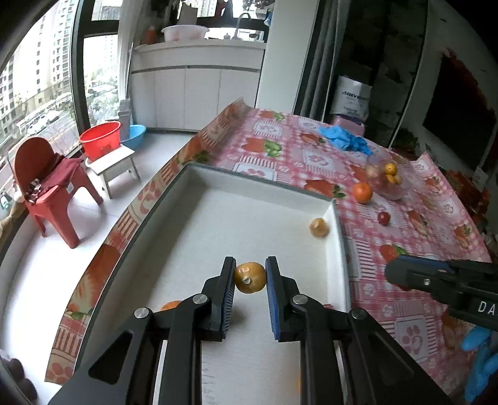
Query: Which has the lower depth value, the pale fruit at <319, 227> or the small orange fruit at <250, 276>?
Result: The small orange fruit.
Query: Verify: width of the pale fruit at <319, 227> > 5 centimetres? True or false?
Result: False.
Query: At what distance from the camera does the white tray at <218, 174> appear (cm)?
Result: 26 centimetres.
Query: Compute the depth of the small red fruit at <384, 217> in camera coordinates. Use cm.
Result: 28 centimetres.
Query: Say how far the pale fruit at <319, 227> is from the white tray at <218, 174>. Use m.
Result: 0.15 metres.
